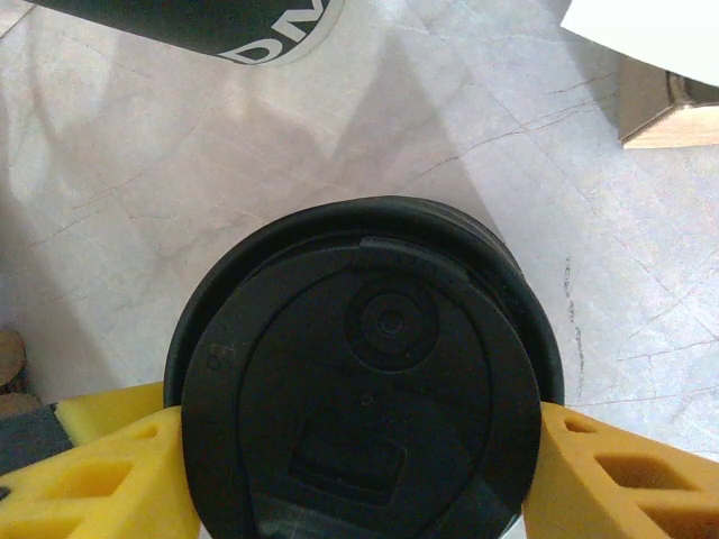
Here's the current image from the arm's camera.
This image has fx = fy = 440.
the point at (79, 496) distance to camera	2.8 inches
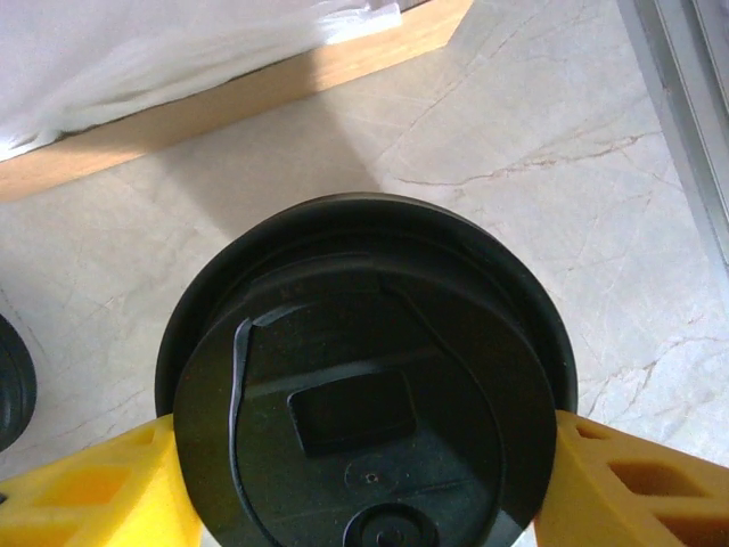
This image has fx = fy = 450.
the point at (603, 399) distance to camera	8.4 inches
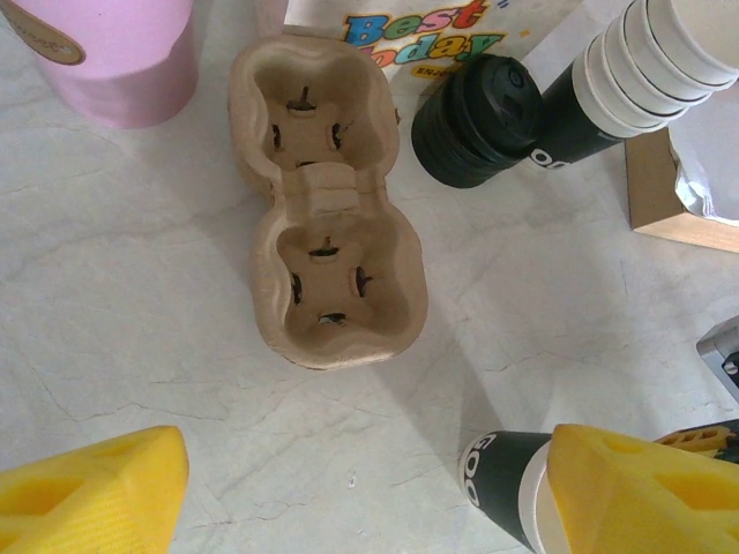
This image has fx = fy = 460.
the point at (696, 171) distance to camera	16.1 inches
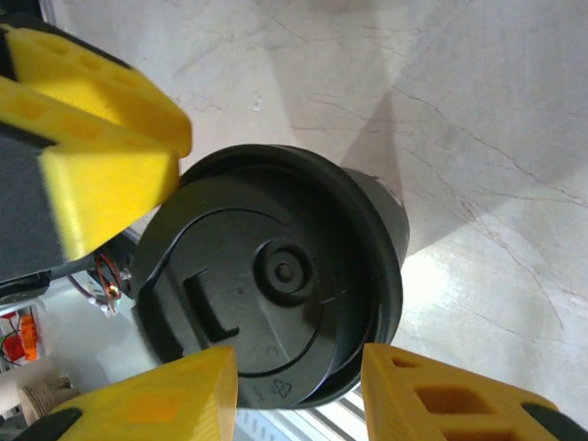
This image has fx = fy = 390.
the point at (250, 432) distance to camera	14.5 inches
